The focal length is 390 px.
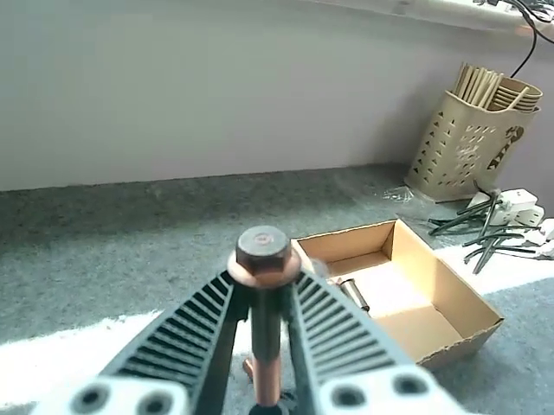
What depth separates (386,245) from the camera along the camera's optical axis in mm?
473

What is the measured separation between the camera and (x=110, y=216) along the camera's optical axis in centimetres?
44.1

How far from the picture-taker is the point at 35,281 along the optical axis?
0.355 meters

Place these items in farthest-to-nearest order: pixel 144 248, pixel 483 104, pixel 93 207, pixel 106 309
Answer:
pixel 483 104, pixel 93 207, pixel 144 248, pixel 106 309

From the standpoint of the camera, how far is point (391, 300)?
418 mm

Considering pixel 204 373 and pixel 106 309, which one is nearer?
pixel 204 373

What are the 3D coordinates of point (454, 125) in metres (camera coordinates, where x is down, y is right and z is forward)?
(-0.110, 0.240, 0.530)

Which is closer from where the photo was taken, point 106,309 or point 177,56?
point 106,309

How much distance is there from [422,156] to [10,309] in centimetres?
54.5

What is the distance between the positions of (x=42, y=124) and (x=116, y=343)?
0.251 meters

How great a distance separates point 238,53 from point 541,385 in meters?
0.464

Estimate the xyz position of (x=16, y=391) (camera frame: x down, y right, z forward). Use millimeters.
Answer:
(131, -186, 277)

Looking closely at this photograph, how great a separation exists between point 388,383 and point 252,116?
472 mm

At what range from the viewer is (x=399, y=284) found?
1.446ft

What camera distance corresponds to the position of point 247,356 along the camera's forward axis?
0.333 m

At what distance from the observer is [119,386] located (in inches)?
2.82

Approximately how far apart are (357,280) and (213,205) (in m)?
0.199

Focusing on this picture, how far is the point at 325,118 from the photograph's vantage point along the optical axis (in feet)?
1.862

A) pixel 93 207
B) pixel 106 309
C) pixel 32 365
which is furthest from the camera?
pixel 93 207

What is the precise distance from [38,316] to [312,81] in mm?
405

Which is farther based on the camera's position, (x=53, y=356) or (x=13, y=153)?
(x=13, y=153)

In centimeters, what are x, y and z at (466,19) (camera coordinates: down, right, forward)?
(-24.3, 24.5, 50.8)

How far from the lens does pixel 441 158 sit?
22.12 inches
